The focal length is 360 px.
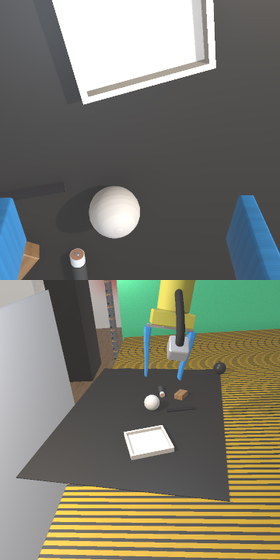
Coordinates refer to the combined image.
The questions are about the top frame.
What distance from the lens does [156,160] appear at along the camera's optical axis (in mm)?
311

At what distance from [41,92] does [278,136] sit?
8.21 inches

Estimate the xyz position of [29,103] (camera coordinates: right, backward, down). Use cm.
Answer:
(-7.8, -25.3, -2.6)

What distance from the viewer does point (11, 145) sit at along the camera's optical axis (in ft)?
0.88

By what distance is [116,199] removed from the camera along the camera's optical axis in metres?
0.29

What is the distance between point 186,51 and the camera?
25.7 centimetres

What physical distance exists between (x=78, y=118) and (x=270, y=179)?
20.1 centimetres

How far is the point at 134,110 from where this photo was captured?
27.7cm

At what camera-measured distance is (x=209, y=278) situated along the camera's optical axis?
1.427 feet

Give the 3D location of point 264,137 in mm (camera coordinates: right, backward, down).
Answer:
(109, -326, -2)

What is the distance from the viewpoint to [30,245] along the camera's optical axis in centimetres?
32.7

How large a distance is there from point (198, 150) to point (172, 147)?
0.03 metres

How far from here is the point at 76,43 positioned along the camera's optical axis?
0.23 m

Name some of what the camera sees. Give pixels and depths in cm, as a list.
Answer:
- battery [79,264]: 34.3 cm
- tray [135,43]: 24.4 cm
- ball [114,212]: 28.3 cm
